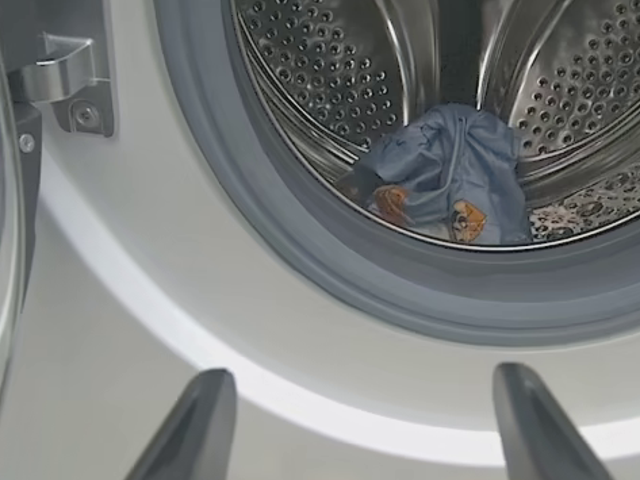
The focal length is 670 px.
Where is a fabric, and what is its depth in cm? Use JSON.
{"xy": [432, 177], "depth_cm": 41.8}
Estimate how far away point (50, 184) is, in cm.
29.8
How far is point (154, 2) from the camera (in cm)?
26.1
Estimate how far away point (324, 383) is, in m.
0.38
